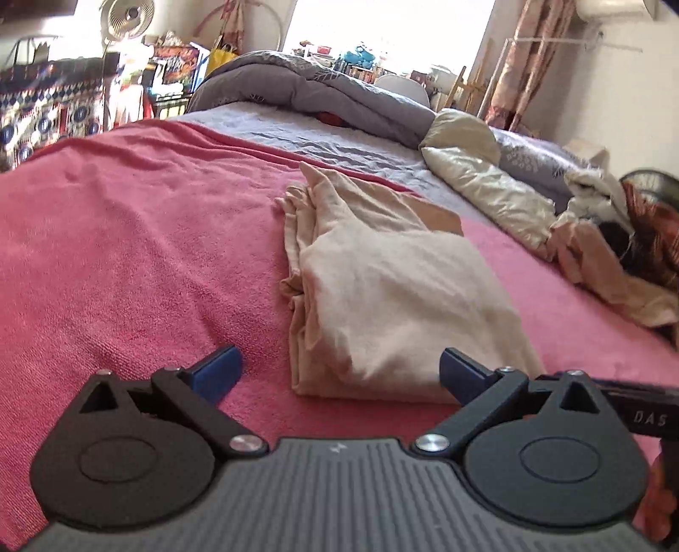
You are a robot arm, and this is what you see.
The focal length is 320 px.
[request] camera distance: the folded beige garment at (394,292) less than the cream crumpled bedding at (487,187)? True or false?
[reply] true
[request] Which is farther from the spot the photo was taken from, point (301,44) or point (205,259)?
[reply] It would be point (301,44).
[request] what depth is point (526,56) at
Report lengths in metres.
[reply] About 1.59 m from the camera.
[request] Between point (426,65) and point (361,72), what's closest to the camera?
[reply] I'd say point (426,65).
